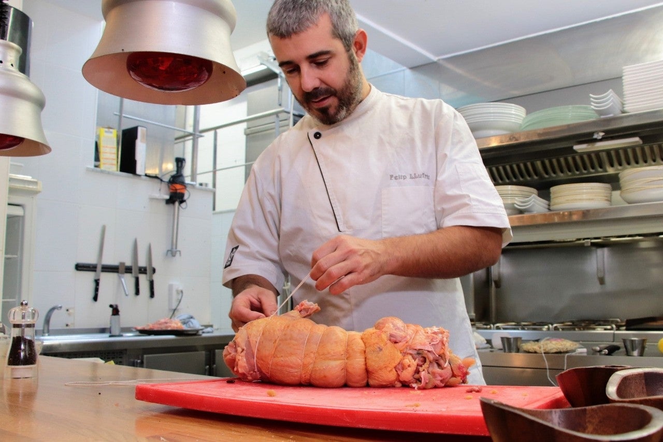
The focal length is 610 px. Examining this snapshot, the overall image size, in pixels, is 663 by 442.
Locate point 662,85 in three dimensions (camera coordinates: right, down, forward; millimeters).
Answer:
(1679, -688, 3086)

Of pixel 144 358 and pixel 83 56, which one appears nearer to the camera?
pixel 144 358

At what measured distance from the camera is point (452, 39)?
174 inches

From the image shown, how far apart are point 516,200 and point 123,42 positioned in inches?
114

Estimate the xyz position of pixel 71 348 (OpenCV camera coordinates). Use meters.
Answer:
(-1.52, 0.75, 3.56)

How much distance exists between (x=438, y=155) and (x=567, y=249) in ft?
8.15

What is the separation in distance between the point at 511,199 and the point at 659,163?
856 millimetres

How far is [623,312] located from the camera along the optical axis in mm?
3635

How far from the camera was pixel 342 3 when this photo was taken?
169 cm

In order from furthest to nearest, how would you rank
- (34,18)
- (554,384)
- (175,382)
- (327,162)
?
(34,18)
(554,384)
(327,162)
(175,382)

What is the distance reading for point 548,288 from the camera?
12.9ft

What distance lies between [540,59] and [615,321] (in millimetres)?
1851

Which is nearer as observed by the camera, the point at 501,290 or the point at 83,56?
the point at 501,290

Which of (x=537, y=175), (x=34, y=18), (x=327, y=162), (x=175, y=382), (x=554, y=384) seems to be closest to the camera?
(x=175, y=382)

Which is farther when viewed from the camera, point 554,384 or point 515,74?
point 515,74

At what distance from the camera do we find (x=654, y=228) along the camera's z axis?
3.31 m

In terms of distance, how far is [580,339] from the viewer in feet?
10.9

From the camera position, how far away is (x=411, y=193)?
5.61 ft

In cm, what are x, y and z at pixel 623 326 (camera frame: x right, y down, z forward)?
(161, 58, 337)

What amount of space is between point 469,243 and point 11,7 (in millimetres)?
1750

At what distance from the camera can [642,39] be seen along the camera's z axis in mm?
3822

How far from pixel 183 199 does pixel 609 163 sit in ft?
11.3

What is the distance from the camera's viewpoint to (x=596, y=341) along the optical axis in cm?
327
